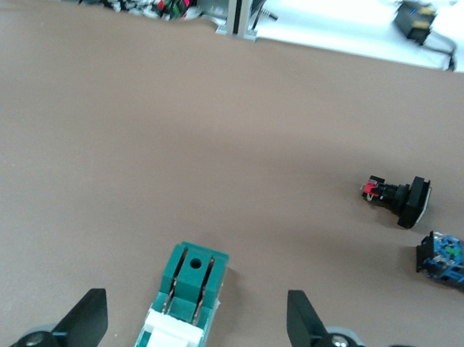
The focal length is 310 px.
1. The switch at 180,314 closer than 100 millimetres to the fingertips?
yes
